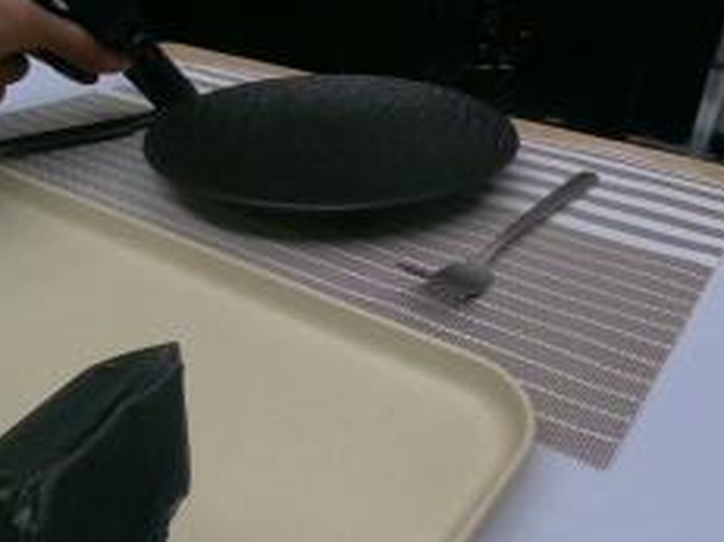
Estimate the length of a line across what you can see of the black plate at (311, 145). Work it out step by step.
Physical span ≈ 20.2 cm
Edges: (145, 144), (515, 144)
Apparent span = 515 − 145 = 370 px
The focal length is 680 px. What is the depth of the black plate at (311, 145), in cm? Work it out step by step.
Depth = focal length × physical span ÷ apparent span = 680 × 20.2 ÷ 370 = 37.1 cm
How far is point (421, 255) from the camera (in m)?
0.320
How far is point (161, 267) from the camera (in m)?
0.300
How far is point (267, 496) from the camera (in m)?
0.202
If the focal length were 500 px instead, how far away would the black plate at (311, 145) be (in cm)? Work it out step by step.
Depth = focal length × physical span ÷ apparent span = 500 × 20.2 ÷ 370 = 27.3 cm
